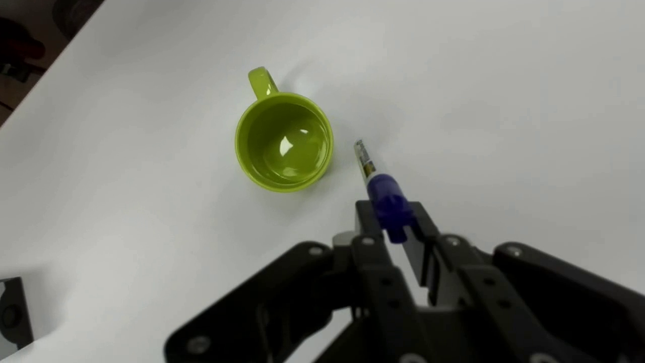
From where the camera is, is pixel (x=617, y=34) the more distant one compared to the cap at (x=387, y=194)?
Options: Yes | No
Yes
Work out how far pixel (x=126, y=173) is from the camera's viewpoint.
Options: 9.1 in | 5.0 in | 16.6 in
16.6 in
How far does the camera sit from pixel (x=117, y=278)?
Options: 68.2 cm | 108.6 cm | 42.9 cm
42.9 cm
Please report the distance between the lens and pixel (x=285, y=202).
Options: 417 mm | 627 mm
417 mm
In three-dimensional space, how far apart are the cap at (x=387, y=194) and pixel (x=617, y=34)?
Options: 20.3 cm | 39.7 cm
39.7 cm
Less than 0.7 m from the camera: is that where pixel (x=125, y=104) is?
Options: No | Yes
Yes
